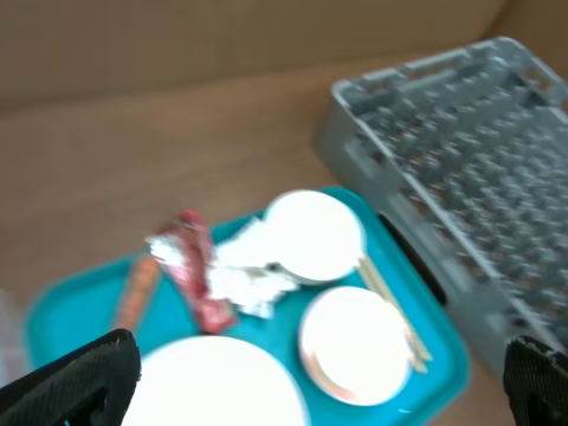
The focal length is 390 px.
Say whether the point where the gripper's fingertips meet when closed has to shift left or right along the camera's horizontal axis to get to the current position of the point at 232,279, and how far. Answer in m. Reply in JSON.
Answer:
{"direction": "left", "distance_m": 0.061}

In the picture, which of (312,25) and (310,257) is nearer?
(310,257)

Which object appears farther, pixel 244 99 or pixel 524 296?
pixel 244 99

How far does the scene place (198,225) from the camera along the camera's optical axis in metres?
0.42

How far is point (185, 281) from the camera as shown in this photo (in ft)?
1.42

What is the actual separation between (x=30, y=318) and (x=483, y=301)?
1.561 ft

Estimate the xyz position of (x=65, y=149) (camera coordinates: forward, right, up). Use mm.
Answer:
(503, -269, 78)

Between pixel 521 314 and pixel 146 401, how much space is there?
0.39m

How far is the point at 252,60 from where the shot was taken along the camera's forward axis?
0.63m

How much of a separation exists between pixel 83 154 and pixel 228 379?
32.9 centimetres

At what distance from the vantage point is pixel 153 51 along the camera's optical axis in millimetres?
534

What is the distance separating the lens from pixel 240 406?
1.239 ft

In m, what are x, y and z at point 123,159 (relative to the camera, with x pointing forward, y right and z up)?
(0.514, -0.203, 0.069)

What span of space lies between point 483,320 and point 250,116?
0.43 m

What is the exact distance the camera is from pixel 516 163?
64.3 cm

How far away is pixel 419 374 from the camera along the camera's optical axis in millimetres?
437

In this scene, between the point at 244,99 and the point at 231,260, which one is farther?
the point at 244,99

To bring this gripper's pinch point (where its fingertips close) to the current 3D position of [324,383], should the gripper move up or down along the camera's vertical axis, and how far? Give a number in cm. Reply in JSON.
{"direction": "down", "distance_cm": 13.2}

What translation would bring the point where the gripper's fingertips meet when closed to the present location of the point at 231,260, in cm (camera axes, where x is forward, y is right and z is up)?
(31.5, -6.3, -1.6)

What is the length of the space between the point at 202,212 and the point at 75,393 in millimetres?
426

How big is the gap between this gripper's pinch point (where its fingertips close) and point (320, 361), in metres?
0.31

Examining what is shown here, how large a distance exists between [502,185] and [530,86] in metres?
0.28

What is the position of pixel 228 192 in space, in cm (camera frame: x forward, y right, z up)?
(51.9, -7.1, 2.7)

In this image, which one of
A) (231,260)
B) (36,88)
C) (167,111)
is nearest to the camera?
(231,260)

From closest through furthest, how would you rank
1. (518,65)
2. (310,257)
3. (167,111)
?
(310,257) < (167,111) < (518,65)

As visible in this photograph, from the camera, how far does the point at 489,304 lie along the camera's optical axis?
1.407ft

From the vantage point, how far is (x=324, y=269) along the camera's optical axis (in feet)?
1.43
